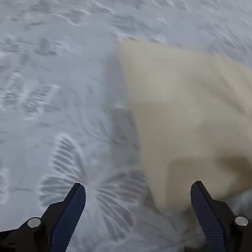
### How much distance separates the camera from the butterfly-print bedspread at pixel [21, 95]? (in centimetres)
29.7 centimetres

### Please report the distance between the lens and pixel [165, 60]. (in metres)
0.283 metres

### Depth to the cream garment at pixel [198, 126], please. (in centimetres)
21.6 centimetres

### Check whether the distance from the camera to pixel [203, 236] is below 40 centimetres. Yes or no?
yes

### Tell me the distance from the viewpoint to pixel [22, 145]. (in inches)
10.0 inches

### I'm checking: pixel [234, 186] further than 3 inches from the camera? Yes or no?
yes

